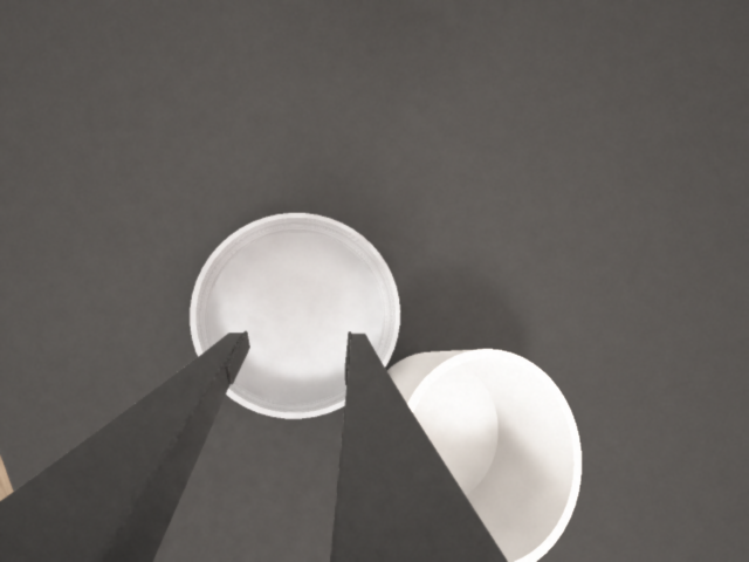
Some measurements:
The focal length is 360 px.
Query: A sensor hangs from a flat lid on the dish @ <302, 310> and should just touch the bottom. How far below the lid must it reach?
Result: approximately 17 millimeters
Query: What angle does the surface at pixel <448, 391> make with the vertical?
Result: approximately 90°
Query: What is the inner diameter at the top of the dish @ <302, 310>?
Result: approximately 91 millimeters
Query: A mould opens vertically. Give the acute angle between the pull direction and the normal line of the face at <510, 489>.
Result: approximately 89°
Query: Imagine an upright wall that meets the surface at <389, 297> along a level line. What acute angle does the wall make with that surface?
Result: approximately 6°
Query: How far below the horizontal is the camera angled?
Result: approximately 72°
